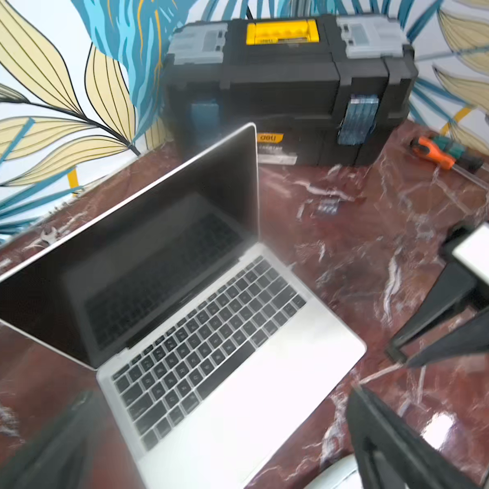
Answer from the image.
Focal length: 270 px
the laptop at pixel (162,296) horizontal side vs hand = left
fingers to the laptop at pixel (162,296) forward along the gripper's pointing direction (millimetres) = 244
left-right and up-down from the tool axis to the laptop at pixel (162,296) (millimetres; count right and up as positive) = -83, -145
